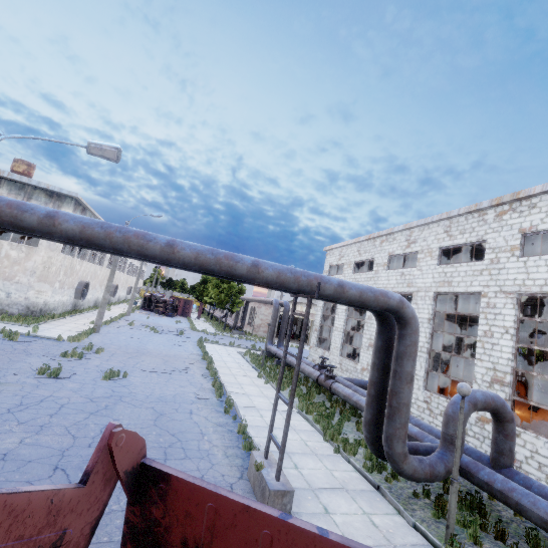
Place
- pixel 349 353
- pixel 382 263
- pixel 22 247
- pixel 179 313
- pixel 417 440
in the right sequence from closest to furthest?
pixel 417 440 → pixel 382 263 → pixel 22 247 → pixel 349 353 → pixel 179 313

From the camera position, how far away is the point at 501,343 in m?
13.2

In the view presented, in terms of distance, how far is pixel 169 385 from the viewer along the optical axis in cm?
1518

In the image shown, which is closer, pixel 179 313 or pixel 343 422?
pixel 343 422

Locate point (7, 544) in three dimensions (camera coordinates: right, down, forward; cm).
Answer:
(-149, 151, 192)

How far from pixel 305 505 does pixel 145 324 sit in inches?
1240

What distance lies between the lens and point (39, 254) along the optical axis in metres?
24.9

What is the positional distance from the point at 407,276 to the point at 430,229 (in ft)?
10.2

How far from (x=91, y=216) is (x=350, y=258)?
82.0ft

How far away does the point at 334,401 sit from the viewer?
56.7 ft

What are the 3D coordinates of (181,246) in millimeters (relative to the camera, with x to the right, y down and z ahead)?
(-1960, -595, 6847)

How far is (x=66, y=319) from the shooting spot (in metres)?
28.8

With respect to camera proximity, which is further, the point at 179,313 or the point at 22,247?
the point at 179,313

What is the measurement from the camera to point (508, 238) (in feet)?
45.3

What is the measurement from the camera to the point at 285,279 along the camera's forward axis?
7468 mm

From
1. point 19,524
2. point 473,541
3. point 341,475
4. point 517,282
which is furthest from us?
point 517,282

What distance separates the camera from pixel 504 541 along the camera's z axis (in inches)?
310

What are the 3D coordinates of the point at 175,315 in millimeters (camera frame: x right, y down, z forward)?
(-15876, 6632, 52708)

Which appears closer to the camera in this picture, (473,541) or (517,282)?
(473,541)

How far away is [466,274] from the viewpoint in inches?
612

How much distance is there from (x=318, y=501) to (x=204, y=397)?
24.4 feet

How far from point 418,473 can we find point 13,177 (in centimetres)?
3048

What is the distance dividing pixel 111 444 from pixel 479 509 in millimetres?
10513
